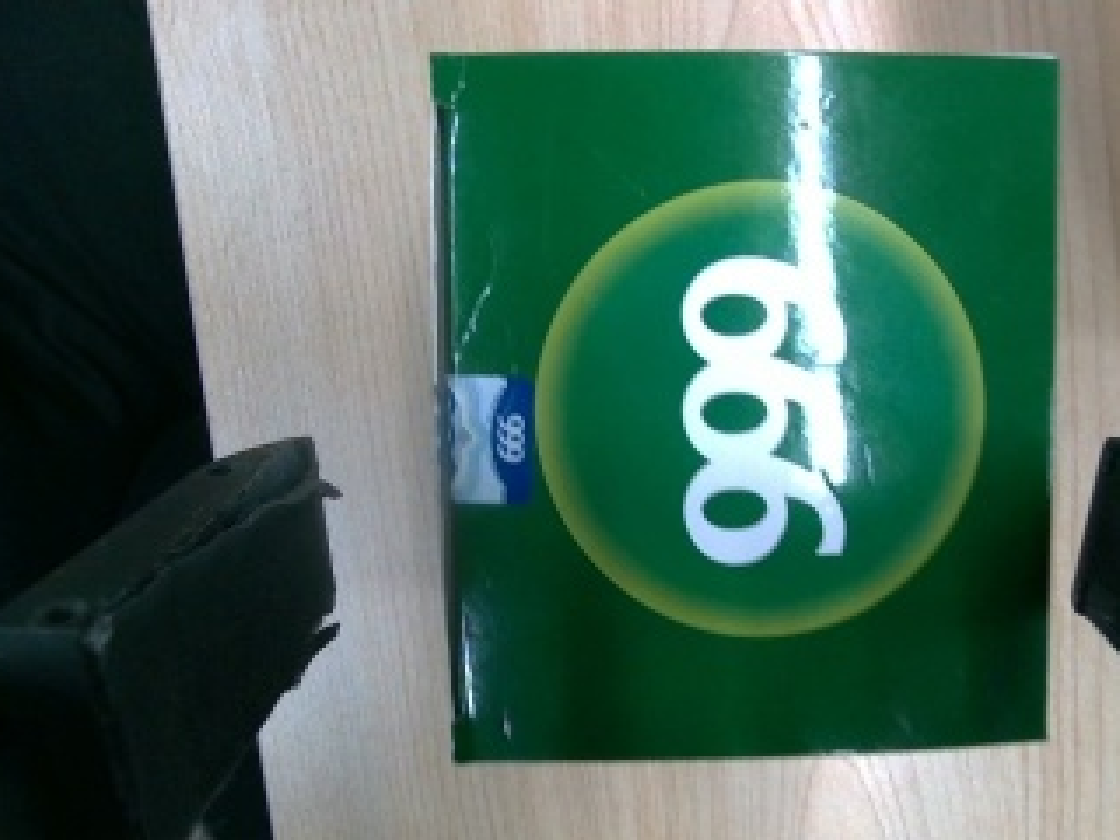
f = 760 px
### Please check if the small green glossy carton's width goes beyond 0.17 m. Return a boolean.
false

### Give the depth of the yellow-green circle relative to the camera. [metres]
0.088 m

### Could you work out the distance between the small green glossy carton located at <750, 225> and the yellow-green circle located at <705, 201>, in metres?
0.006 m

